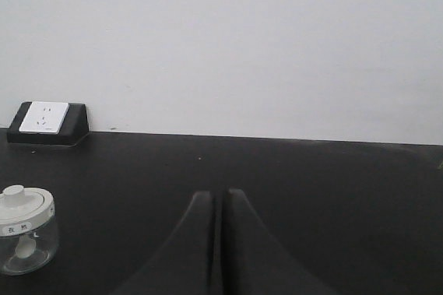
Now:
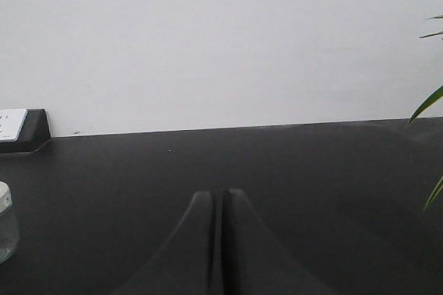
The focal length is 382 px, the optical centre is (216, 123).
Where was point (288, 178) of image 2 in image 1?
[314, 203]
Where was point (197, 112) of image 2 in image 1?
[229, 119]
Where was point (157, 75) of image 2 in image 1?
[194, 81]
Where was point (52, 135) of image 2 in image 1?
[90, 129]
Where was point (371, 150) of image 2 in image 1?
[401, 180]
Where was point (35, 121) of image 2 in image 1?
[75, 116]
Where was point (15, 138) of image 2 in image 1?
[56, 131]
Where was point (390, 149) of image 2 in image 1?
[421, 180]
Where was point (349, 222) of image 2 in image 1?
[370, 261]
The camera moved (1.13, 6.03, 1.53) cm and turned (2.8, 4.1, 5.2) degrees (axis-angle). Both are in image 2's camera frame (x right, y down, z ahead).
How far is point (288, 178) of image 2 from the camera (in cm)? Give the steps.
Match in image 1: (314, 203)
Lens distortion: small
With the camera's turn undone = (314, 203) rotated by (-2.8, -4.1, -5.2) degrees = (294, 213)
Disparity in y = 213 - 178 = 35 px
Pixels from centre = 213 - 123 = 90 px
Depth = (focal length * move down - pixels from centre * move ahead) / disparity = (382 * 6.03 - 90 * 1.53) / 35 = (2303.46 - 137.7) / 35 = 2165.76 / 35 = 61.9 cm
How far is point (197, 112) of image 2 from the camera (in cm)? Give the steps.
Match in image 1: (229, 119)
Lens distortion: small
With the camera's turn undone = (229, 119) rotated by (-2.8, -4.1, -5.2) degrees = (202, 138)
Disparity in y = 138 - 112 = 26 px
Pixels from centre = 138 - 123 = 15 px
Depth = (focal length * move down - pixels from centre * move ahead) / disparity = (382 * 6.03 - 15 * 1.53) / 26 = (2303.46 - 22.95) / 26 = 2280.51 / 26 = 87.7 cm
